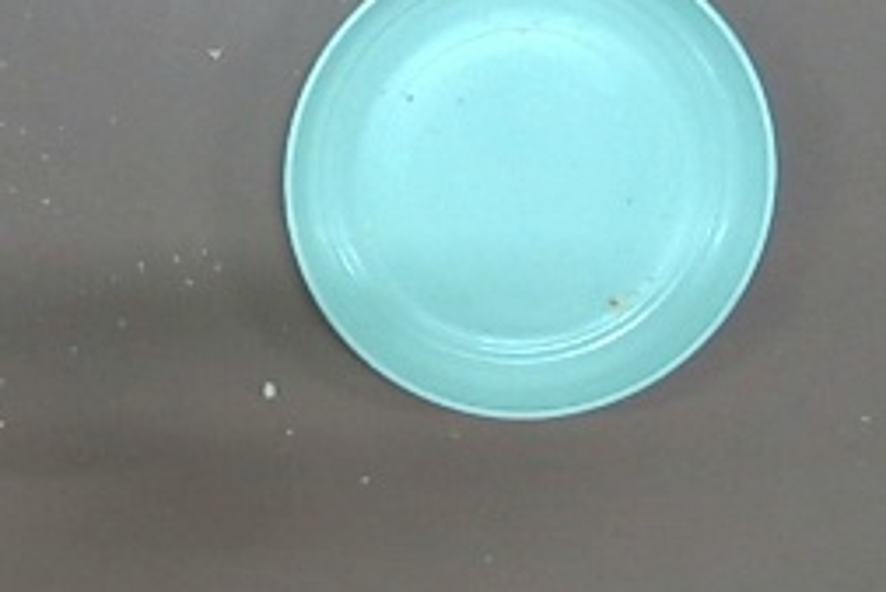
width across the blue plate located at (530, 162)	19.8 cm
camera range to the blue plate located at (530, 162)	56.2 cm
